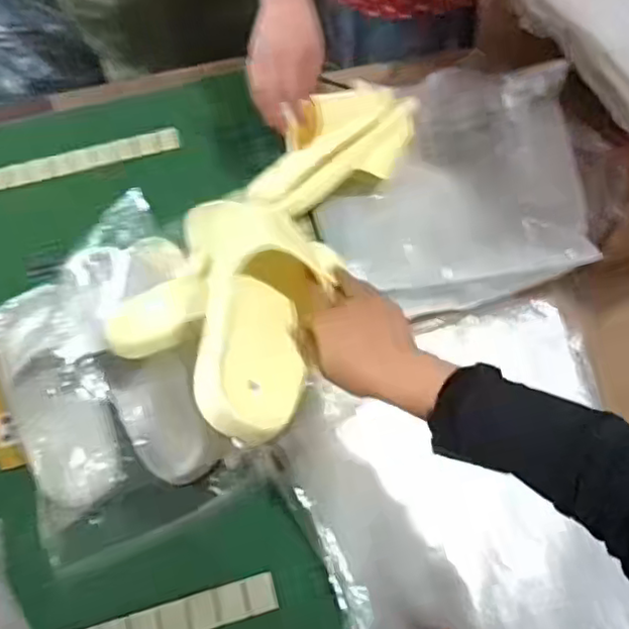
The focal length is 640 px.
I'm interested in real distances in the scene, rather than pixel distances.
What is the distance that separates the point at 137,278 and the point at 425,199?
1.192ft

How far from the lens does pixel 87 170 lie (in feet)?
3.328

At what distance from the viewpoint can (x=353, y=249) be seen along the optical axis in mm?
845

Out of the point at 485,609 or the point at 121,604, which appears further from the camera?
the point at 121,604

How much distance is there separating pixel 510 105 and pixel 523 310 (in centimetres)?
33.2

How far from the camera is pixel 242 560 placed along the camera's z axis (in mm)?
692

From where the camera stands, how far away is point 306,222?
88.4cm

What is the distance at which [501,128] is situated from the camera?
0.902 meters

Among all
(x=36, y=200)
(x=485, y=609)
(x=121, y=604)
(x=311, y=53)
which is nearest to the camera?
(x=485, y=609)

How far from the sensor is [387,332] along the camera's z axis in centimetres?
48.2

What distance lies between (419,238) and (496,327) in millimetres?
159

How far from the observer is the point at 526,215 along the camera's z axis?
82.4 cm

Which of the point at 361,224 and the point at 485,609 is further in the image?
the point at 361,224

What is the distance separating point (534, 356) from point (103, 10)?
4.007ft

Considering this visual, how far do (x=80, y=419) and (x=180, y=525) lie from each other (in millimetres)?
160

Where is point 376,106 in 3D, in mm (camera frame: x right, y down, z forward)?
(84, -264, 850)

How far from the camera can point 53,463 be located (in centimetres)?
72.9

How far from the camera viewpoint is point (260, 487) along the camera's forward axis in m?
0.716

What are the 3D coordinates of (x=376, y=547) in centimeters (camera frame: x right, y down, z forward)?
(6.5, 24.5, 64.9)

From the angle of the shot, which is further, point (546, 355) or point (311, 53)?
point (311, 53)

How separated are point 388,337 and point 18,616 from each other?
1.688 feet

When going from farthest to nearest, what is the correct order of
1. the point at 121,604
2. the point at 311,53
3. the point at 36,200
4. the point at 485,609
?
1. the point at 36,200
2. the point at 311,53
3. the point at 121,604
4. the point at 485,609

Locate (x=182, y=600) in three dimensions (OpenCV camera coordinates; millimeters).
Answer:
(-139, 307, 688)
